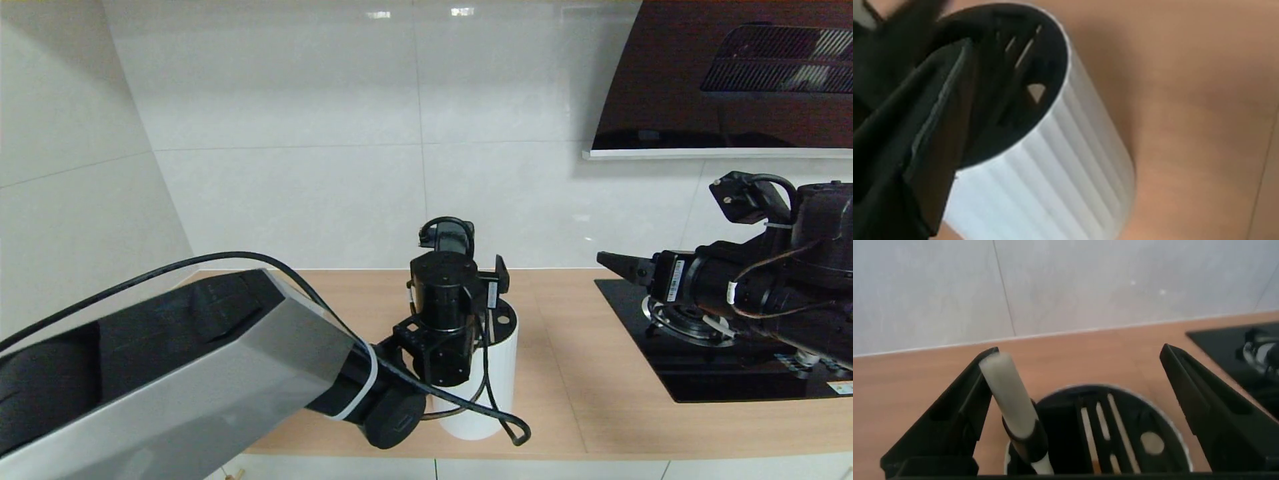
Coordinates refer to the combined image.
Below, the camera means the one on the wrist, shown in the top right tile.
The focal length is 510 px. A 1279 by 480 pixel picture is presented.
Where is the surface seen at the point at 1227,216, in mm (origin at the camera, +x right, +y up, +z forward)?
(147, -87, 460)

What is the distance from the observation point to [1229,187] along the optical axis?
47.4 cm

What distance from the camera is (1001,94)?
0.352m

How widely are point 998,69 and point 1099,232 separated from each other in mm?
170

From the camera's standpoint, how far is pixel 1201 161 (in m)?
0.497

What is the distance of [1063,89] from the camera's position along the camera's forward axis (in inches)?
13.22

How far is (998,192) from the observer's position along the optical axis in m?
0.345

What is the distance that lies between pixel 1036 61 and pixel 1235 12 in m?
0.337

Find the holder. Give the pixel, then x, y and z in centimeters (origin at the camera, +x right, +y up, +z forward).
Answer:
[1054, 199], at (-0.7, -5.5, 37.4)

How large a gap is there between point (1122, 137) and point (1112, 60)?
11.2 cm

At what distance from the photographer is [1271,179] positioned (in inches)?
18.28

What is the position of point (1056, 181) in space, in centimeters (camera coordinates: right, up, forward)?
(-0.6, -4.2, 36.4)

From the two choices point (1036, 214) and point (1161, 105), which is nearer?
point (1036, 214)

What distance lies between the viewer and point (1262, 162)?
0.476 metres

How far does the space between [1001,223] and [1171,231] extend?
0.561 ft

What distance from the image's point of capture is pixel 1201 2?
2.031ft

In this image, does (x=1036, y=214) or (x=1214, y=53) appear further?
(x=1214, y=53)
